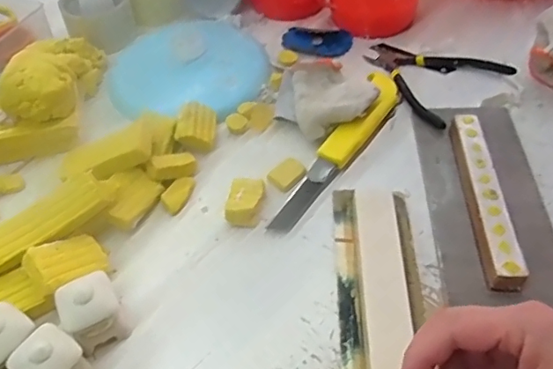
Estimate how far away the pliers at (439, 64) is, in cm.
60.3
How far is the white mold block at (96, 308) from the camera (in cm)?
40.2
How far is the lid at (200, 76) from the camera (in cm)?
63.7
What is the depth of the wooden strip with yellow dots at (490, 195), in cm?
46.1
